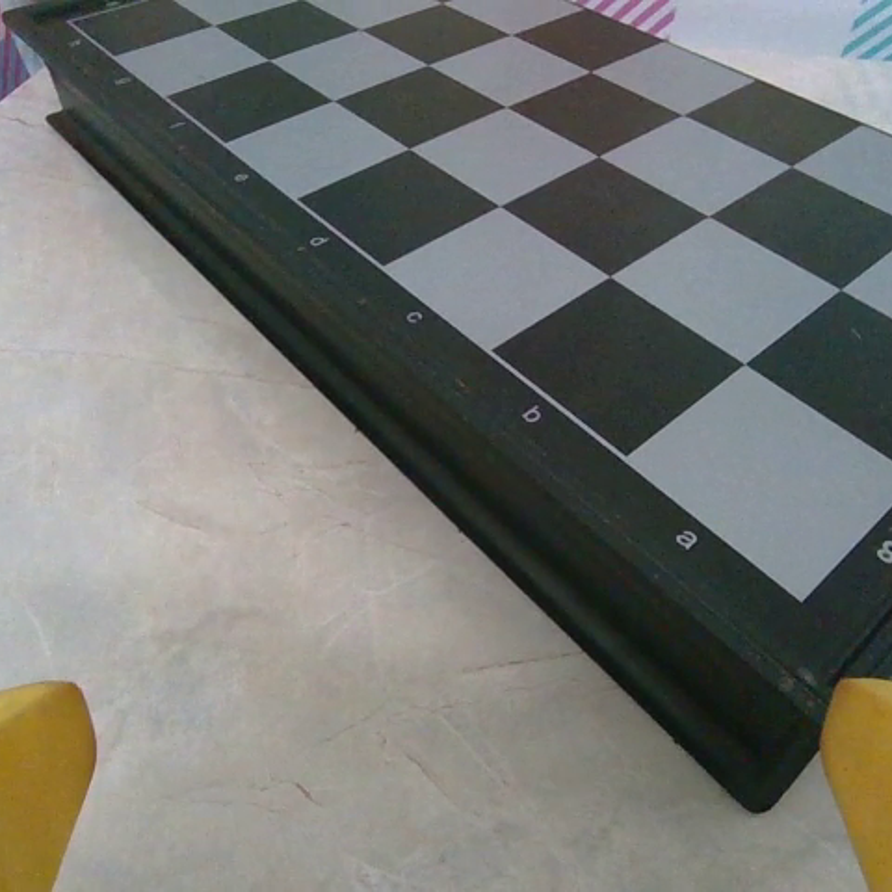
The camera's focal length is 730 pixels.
[request] How far in front of the end effector tip, along its axis, is the black-and-grey checkerboard at <781, 314>?
A. 0.20 m
B. 0.10 m
[reply] B
[request] Please give the horizontal and the vertical move that line up the jaws with the black-and-grey checkerboard at <781, 314>.
A. 0.08 m left, 0.03 m down
B. 0.08 m right, 0.03 m up
C. 0.08 m right, 0.03 m down
D. 0.08 m left, 0.03 m up
[reply] B
